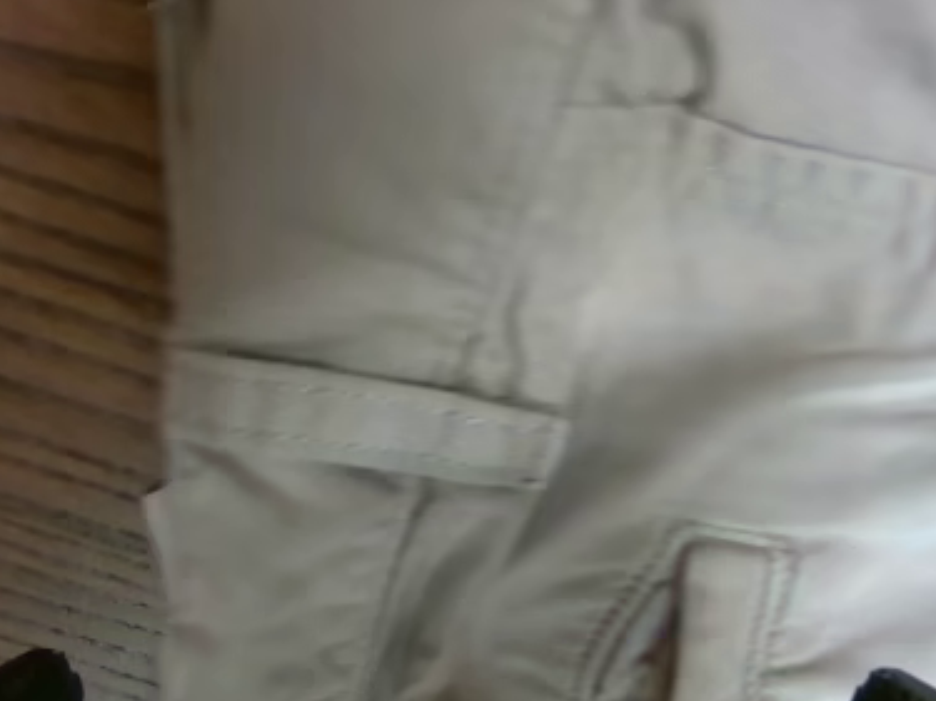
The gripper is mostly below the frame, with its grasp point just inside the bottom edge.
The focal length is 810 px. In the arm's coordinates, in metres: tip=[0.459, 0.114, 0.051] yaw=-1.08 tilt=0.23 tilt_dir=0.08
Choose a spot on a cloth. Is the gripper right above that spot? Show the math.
Cloth: pixel (720, 355)
Spot straight below the gripper: (439, 523)
Offset right in the image: about 0.050 m
Offset up in the image: about 0.031 m
Image right, in the arm's axes = (cos(yaw), sin(yaw)) = (cos(-1.08), sin(-1.08)) = (0.471, -0.882)
Image up, in the arm's axes = (-sin(yaw), cos(yaw)) = (0.882, 0.471)
Move = offset right * image right + offset up * image up = 0.050 * (0.471, -0.882) + 0.031 * (0.882, 0.471) = (0.051, -0.029) m
New position = tip + move = (0.459, 0.114) + (0.051, -0.029) = (0.510, 0.085) m
Length of the move = sqrt(0.051^2 + (-0.029)^2) = 0.059 m
Lined up (within 0.02 m)? 0.059 >= 0.02, so no
